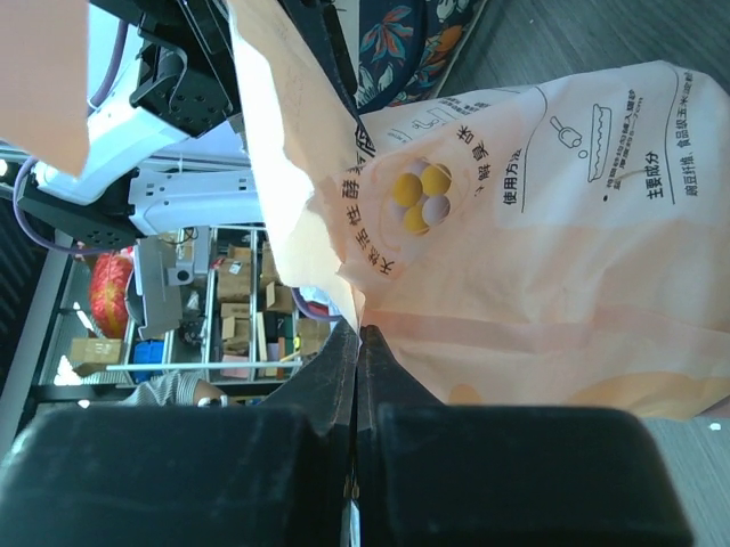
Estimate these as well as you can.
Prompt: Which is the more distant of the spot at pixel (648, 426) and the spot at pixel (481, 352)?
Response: The spot at pixel (648, 426).

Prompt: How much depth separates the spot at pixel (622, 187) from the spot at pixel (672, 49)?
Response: About 4.7 centimetres.

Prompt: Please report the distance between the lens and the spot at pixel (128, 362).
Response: About 363.5 centimetres.

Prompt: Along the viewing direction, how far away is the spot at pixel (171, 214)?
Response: About 50.5 centimetres.

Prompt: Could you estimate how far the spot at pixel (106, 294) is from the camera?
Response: About 370.8 centimetres.

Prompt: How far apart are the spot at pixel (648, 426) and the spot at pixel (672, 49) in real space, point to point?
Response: About 20.5 centimetres.

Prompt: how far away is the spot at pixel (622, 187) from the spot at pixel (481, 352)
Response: About 9.8 centimetres.

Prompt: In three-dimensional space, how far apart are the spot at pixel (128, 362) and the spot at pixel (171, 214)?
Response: About 366.8 centimetres.

